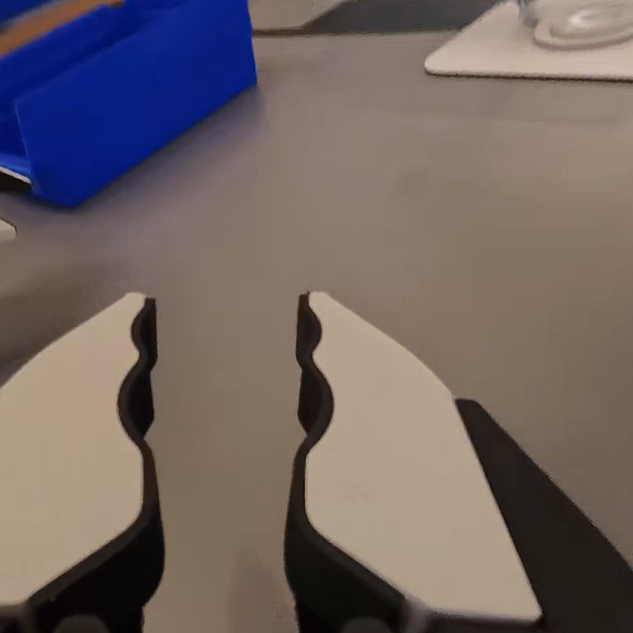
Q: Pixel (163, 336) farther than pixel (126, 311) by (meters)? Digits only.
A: 0.201
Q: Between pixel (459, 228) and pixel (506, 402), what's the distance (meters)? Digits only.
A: 0.128
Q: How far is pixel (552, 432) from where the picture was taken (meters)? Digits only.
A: 0.225
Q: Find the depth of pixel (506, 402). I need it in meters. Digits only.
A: 0.240
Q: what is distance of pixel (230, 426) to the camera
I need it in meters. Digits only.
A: 0.253
